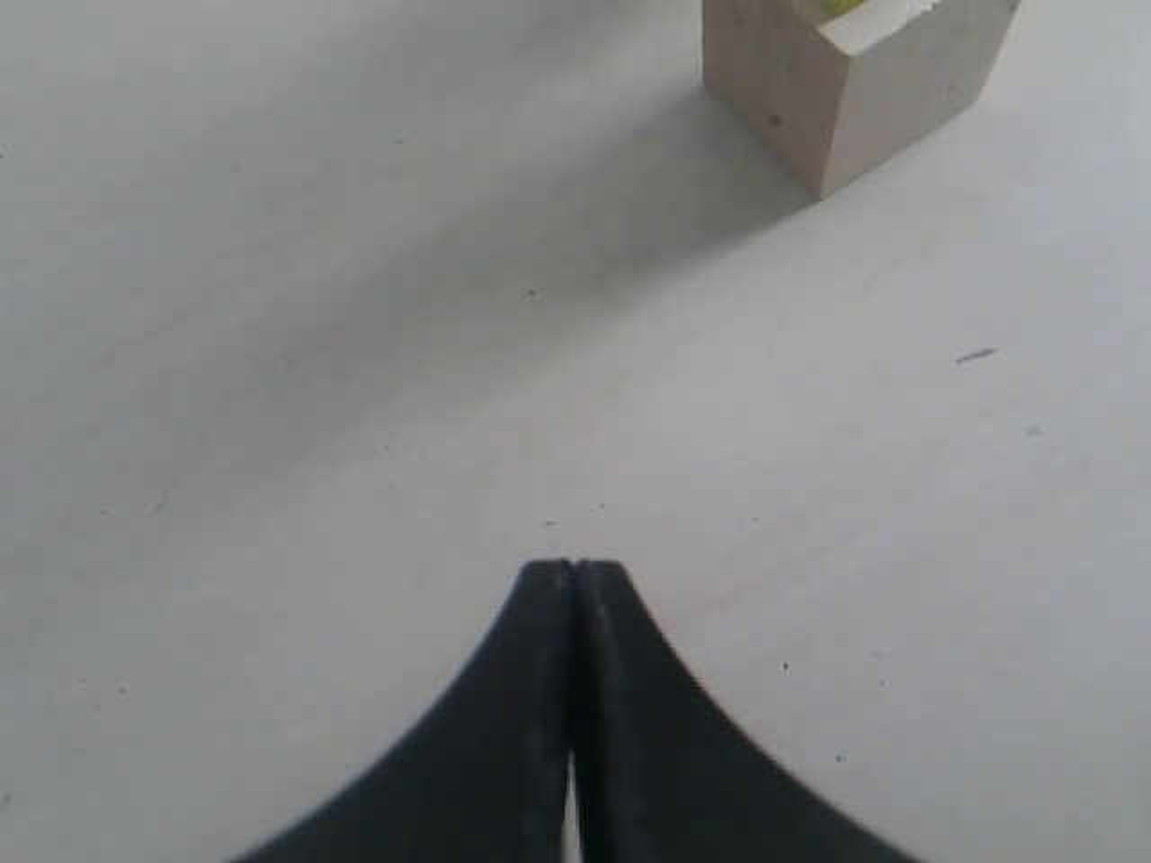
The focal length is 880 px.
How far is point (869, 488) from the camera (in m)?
0.30
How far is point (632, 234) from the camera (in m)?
0.36
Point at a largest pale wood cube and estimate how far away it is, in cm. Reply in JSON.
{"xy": [840, 90], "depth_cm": 29.4}
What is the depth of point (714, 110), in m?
0.37
